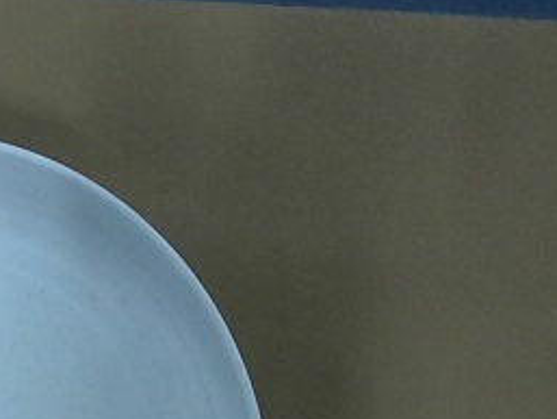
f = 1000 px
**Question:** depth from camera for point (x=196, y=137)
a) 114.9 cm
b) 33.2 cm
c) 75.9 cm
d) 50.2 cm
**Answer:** b

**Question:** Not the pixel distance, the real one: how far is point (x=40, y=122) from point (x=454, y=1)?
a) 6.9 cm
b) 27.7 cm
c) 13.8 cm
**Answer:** c

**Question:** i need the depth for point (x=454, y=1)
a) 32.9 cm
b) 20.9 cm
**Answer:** a

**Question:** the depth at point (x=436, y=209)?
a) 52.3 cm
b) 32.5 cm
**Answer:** b

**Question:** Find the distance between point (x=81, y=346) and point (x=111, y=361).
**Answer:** 1.2 cm

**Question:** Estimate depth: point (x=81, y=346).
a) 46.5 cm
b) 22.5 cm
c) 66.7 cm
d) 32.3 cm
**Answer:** d

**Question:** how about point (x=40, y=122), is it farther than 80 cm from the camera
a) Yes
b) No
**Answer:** b

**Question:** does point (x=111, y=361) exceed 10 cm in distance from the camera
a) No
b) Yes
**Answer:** b

